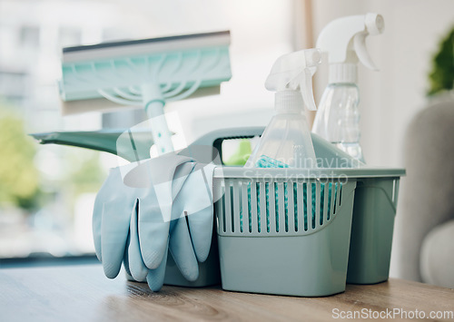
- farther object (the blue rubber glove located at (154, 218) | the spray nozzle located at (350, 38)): the spray nozzle
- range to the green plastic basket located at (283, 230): 89 centimetres
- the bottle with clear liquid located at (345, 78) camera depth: 107 centimetres
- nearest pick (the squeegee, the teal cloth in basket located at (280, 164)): the teal cloth in basket
